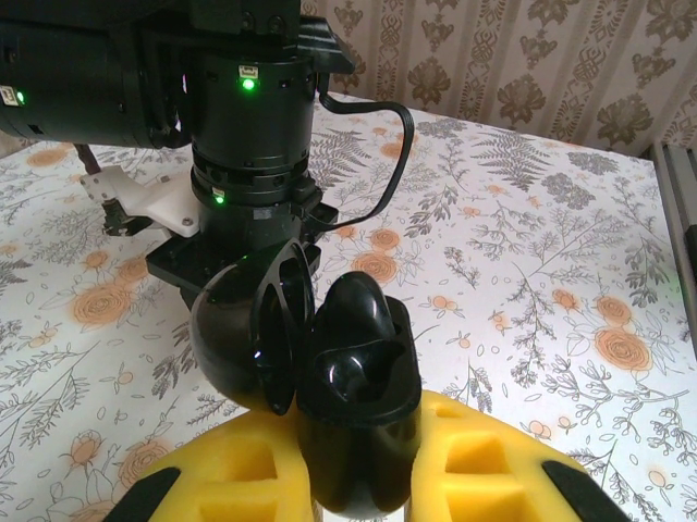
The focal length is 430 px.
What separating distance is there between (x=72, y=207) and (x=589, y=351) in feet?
1.583

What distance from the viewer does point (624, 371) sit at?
0.304 meters

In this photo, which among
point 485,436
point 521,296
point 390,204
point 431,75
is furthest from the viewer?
point 431,75

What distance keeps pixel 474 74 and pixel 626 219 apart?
314 mm

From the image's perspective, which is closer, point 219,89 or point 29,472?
point 219,89

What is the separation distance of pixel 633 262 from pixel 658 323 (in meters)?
0.075

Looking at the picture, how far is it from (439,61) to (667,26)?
279 mm

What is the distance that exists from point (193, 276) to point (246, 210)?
0.045 m

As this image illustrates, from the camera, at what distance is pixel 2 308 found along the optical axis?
32.0cm

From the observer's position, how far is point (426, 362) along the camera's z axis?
30.2 centimetres

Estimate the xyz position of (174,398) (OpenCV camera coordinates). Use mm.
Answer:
(-115, 89, 273)

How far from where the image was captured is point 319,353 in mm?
74

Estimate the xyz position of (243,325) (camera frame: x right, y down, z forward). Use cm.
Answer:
(-1.6, 0.9, 6.1)

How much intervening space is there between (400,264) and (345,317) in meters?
0.298

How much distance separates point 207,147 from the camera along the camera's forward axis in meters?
0.187

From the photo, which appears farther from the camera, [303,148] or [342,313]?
[303,148]

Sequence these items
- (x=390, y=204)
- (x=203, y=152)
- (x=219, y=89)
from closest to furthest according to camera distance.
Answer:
(x=219, y=89) → (x=203, y=152) → (x=390, y=204)

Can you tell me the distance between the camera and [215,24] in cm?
14.2

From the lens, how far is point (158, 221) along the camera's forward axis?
0.785ft

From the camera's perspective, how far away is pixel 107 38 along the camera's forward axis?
15.7cm

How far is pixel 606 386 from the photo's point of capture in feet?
0.964

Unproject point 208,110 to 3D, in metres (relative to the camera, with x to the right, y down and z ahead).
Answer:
(-0.060, -0.063, 0.175)

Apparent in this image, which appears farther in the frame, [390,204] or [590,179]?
[590,179]
